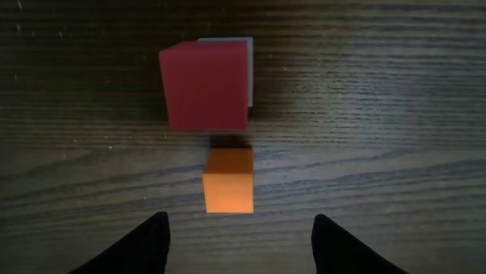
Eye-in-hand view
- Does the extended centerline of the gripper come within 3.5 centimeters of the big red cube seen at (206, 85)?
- no
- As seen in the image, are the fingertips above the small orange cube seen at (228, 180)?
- no
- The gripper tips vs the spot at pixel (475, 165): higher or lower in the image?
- lower
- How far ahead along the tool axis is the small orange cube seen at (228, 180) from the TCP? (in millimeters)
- around 31 millimeters
